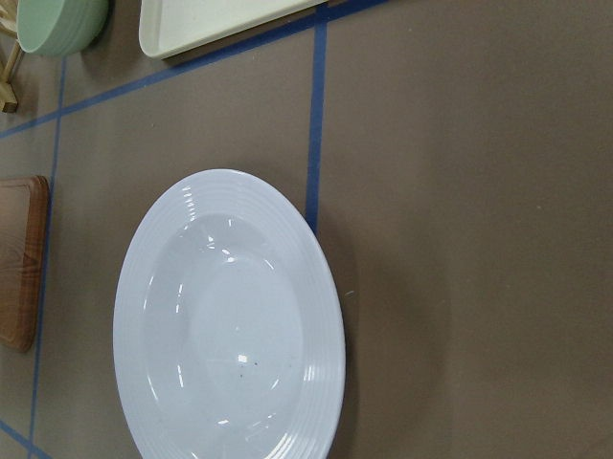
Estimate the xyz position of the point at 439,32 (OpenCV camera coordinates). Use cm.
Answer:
(7.4, -10.9, 24.5)

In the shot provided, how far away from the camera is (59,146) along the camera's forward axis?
0.534 metres

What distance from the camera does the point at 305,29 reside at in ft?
1.003

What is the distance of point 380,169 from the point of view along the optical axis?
0.852ft

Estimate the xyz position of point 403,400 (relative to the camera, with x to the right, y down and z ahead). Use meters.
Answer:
(0.052, 0.093, 0.239)

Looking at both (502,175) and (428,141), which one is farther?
(428,141)

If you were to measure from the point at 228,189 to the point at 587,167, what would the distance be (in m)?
0.200

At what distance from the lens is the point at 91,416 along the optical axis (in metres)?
0.437

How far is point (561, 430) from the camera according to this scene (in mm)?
193

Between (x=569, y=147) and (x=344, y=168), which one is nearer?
(x=569, y=147)

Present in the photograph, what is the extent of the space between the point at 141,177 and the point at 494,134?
1.042 ft

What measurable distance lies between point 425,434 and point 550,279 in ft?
0.333

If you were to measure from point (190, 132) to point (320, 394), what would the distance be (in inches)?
9.67

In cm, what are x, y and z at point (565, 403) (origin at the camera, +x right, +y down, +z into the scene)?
(11.4, 7.7, 19.3)

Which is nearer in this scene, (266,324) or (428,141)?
(428,141)

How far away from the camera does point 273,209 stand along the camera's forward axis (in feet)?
0.867

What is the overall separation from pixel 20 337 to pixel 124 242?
0.226m

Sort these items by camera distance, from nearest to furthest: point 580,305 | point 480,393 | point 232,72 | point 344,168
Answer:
point 580,305, point 480,393, point 344,168, point 232,72

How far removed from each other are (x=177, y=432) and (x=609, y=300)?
0.278 metres

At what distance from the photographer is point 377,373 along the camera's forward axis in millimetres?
250

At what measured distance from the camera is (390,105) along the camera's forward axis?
10.22 inches

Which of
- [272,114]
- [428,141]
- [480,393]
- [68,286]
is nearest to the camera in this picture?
[480,393]

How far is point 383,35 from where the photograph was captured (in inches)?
10.49
